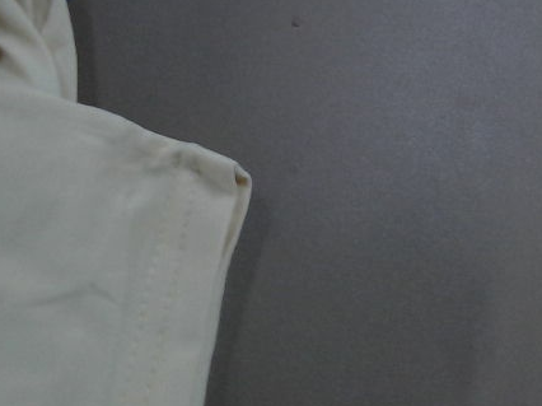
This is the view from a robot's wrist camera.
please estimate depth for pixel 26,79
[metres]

0.175 metres

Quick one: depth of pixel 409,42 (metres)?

0.200 metres

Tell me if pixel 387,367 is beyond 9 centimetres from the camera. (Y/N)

Y

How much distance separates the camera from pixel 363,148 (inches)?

7.5 inches

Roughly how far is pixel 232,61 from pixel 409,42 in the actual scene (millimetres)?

62 millimetres

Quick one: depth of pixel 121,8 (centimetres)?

19.1 centimetres

